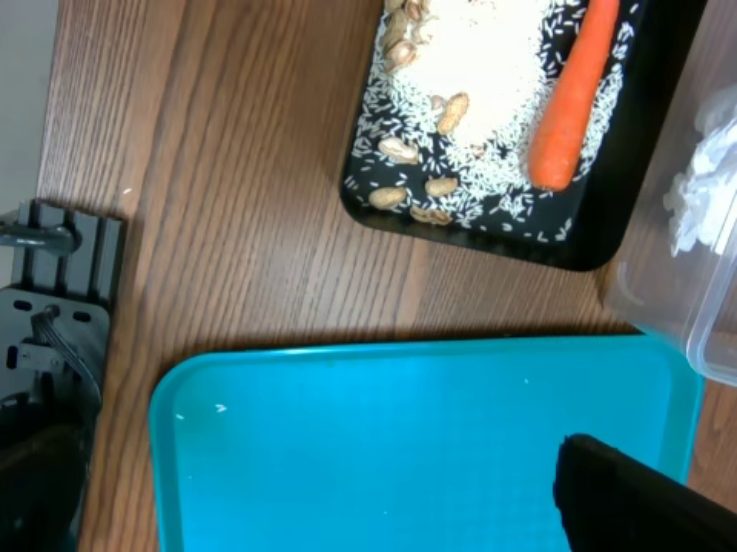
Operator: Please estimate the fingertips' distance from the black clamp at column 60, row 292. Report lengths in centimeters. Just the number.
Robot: 26.6
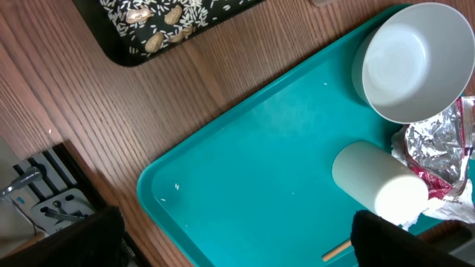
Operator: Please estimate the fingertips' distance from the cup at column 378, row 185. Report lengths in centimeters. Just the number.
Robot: 20.9
